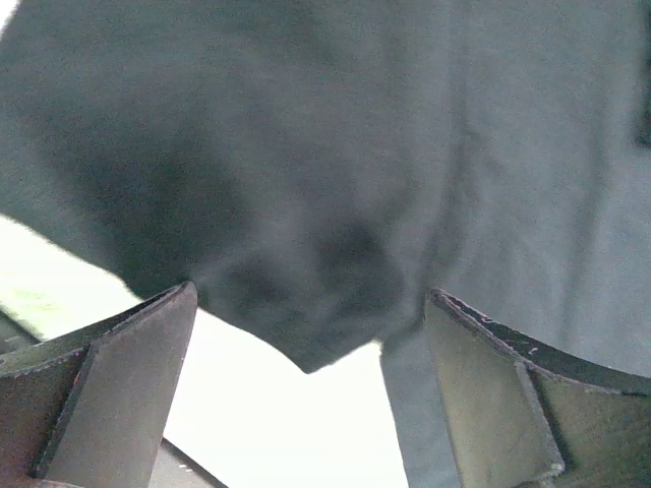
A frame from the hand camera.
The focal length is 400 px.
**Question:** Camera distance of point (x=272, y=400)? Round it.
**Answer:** 21cm

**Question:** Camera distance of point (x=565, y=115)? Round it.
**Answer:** 17cm

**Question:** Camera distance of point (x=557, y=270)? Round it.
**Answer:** 22cm

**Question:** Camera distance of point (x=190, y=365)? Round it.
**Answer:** 18cm

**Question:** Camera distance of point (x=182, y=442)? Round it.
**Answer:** 21cm

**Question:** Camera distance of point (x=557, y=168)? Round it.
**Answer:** 19cm

